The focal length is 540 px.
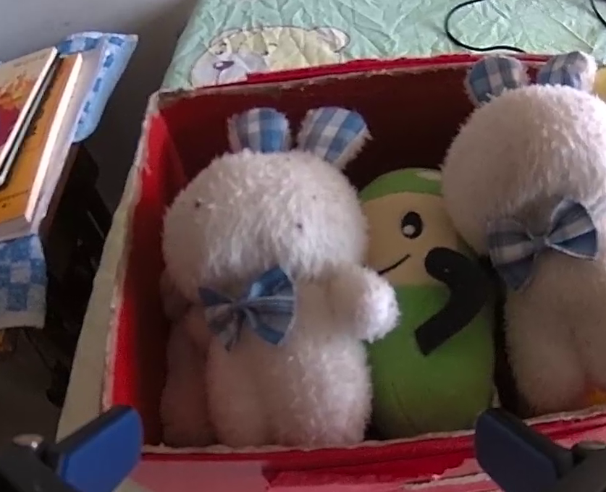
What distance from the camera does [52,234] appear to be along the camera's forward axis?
20.65 inches

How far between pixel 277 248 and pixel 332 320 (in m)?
0.031

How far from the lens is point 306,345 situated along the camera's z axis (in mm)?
179

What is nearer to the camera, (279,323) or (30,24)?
(279,323)

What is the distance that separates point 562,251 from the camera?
0.170 m

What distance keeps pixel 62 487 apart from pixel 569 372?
0.165 m

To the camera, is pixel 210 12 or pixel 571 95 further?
pixel 210 12

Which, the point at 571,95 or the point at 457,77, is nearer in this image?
the point at 571,95

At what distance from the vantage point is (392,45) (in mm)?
500

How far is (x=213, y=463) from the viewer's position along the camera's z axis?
0.164 meters

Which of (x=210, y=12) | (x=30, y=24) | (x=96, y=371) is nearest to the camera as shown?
(x=96, y=371)

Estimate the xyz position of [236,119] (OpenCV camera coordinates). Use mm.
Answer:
(-34, -65, 267)

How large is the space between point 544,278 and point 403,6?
1.507 feet

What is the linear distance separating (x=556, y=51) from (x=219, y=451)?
1.646ft

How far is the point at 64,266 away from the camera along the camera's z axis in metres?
0.560

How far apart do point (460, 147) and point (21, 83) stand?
500mm

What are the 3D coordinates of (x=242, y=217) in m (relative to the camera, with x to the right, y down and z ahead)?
(-0.021, -0.010, 0.182)

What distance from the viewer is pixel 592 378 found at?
0.538 feet

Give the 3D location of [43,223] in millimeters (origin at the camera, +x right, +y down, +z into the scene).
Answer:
(-224, -22, 428)

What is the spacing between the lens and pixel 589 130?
164 millimetres

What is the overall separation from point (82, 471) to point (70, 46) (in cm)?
62.2

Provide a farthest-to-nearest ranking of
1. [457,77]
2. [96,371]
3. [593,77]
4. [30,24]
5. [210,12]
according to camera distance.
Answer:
[30,24], [210,12], [96,371], [457,77], [593,77]

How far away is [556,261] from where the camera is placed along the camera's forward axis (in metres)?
0.173
